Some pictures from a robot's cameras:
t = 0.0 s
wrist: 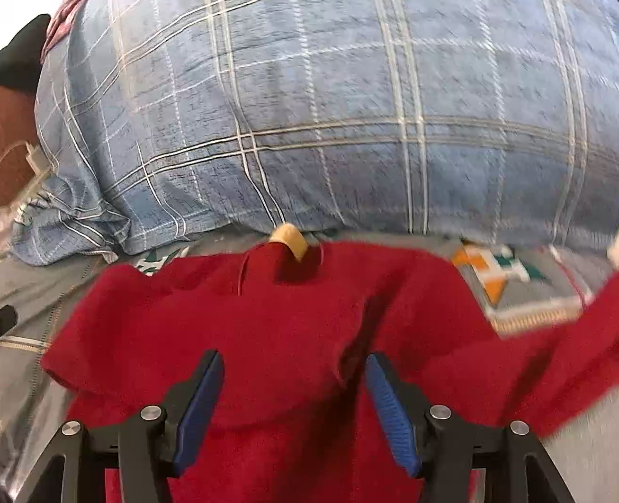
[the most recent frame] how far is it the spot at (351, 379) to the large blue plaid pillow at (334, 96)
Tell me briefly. About 8.2 in, straight-line.
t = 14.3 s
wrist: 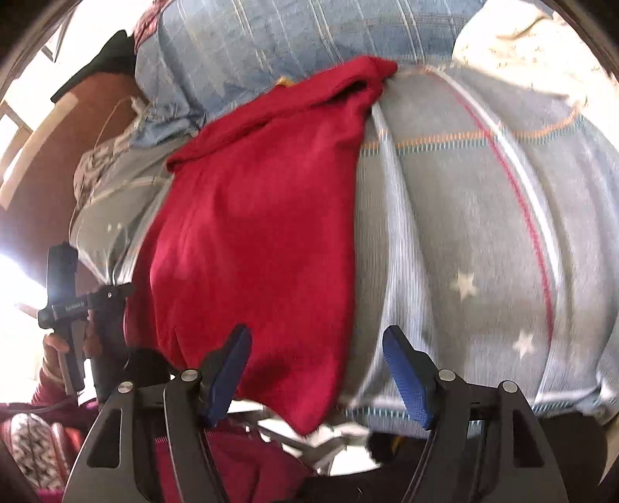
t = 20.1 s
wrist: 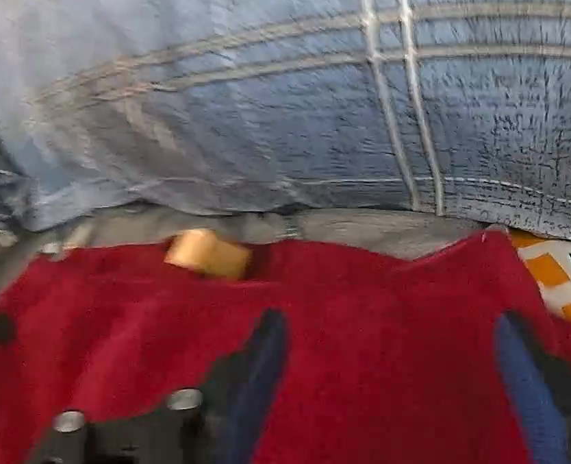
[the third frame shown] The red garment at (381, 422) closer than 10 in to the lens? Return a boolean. true
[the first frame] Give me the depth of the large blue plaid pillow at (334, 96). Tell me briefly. Approximately 8.5 in.
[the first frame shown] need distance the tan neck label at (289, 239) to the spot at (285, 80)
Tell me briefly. The distance is about 5.5 in.
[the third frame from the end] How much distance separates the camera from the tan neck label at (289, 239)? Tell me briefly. 9.0 in or so.
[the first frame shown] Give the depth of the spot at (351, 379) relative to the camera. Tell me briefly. Depth: 5.5 in.
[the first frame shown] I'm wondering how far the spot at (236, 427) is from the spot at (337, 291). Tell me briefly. About 4.0 in, straight-line.
